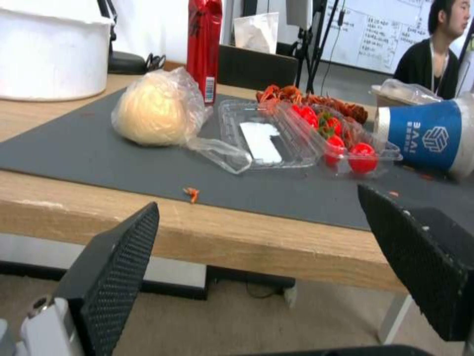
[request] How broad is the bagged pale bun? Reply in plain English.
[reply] roughly 3.1 inches
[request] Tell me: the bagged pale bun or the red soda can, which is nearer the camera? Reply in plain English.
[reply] The bagged pale bun is the nearer one.
